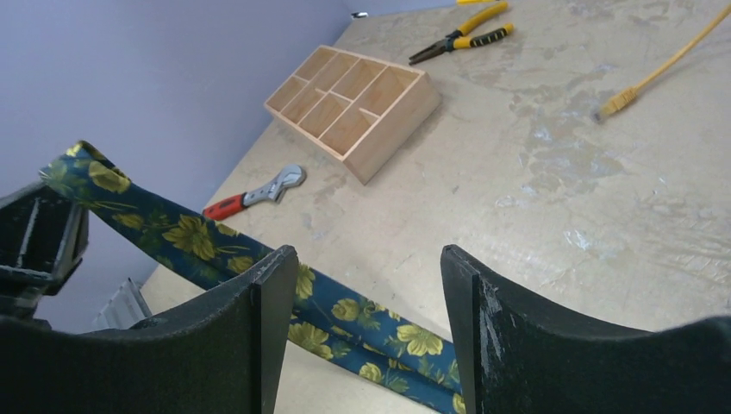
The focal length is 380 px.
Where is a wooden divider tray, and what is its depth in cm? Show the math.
Location: (336, 99)
Endpoints: (314, 143), (389, 63)
Size in pixels = √((389 − 314)² + (143 − 63)²) = 110 px
True size ≈ 15.6 cm
Depth = focal length × true size / size in pixels = 380 × 15.6 / 110 = 53.9 cm
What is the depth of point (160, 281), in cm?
64.7
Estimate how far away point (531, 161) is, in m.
0.387
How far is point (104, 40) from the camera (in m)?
0.597
